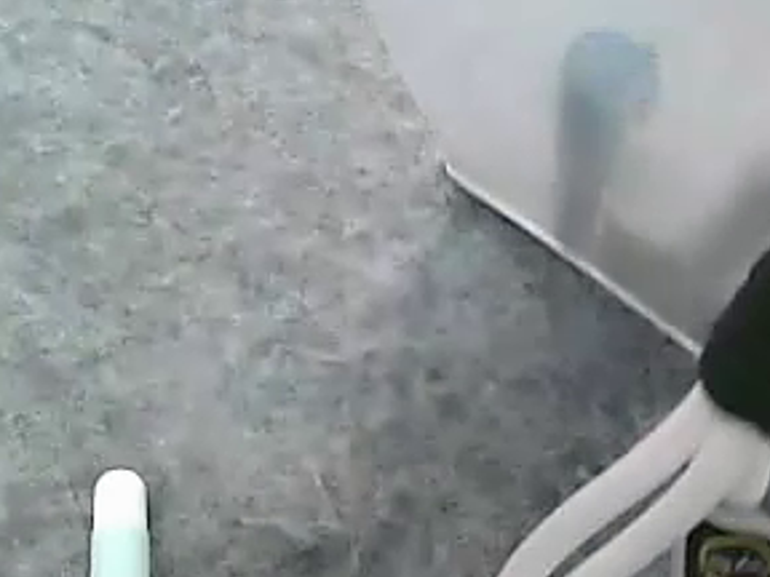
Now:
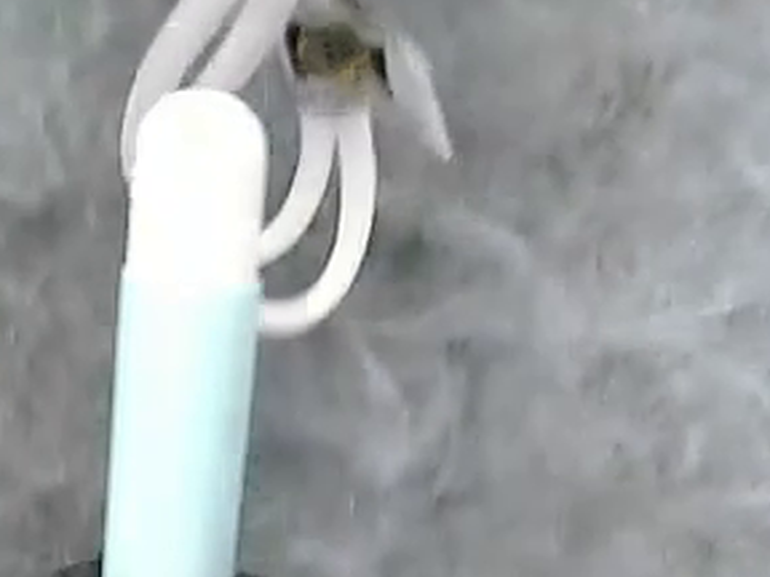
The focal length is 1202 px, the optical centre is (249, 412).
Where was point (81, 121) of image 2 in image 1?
[352, 485]
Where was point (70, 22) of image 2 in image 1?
[354, 407]
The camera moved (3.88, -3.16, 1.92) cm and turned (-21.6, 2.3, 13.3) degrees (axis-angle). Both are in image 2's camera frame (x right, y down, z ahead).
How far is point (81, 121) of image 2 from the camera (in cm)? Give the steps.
Match in image 1: (352, 485)
Lens distortion: small
Corrected for the turn = (352, 485) rotated by (21.6, -2.3, -13.3) degrees = (268, 1)
Disparity in x = 268 − 81 = 187 px
Pixels from centre = 268 − 249 = 19 px
Depth = (focal length × move right − pixels from centre × move ahead) ÷ disparity = (1202 × 3.88 − 19 × 1.92) ÷ 187 = (4663.76 − 36.48) ÷ 187 = 4627.28 ÷ 187 = 24.7 cm
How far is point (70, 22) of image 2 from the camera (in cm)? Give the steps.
Match in image 1: (354, 407)
Lens distortion: small
Corrected for the turn = (354, 407) rotated by (21.6, -2.3, -13.3) degrees = (252, -86)
Disparity in x = 252 − 70 = 182 px
Pixels from centre = 252 − 249 = 3 px
Depth = (focal length × move right − pixels from centre × move ahead) ÷ disparity = (1202 × 3.88 − 3 × 1.92) ÷ 182 = (4663.76 − 5.76) ÷ 182 = 4658 ÷ 182 = 25.6 cm
